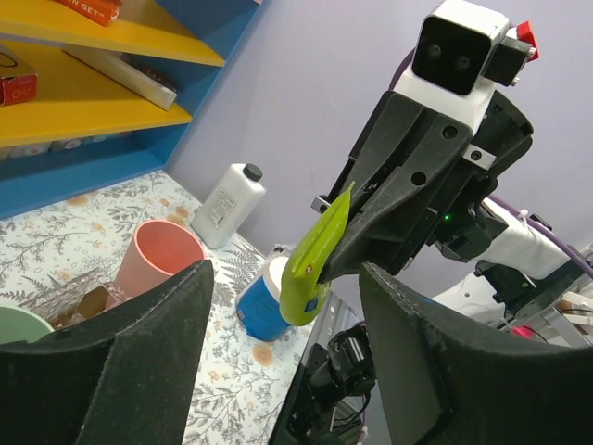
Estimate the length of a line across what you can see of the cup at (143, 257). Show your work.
True size ~ 9.4 cm
Edge pixels: (117, 273), (189, 231)
Size in pixels = sqrt((189 - 117)**2 + (273 - 231)**2) = 83 px
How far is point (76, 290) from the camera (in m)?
0.373
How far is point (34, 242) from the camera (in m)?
0.490
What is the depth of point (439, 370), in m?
0.071
